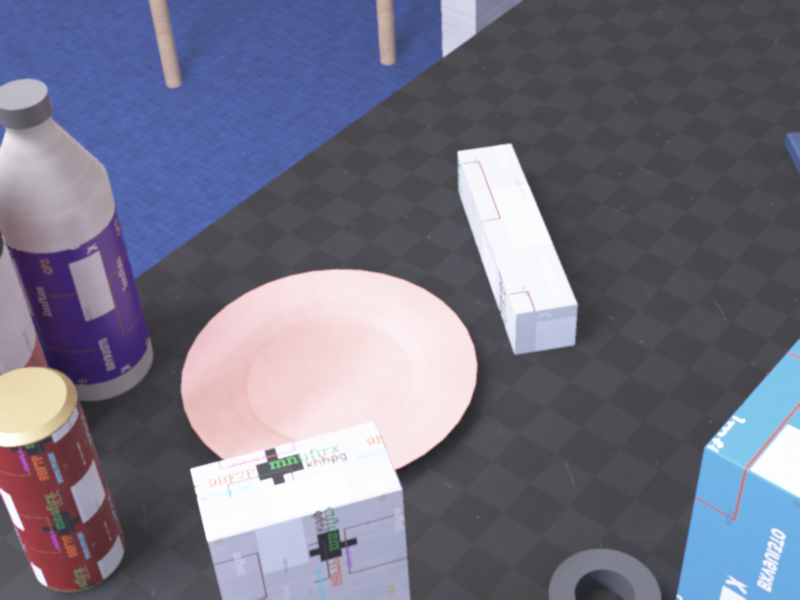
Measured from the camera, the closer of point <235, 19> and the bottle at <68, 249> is the bottle at <68, 249>.
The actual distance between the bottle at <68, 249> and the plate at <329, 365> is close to 19 cm.
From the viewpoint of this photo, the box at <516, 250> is 84 cm away.
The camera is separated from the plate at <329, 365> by 82 cm.
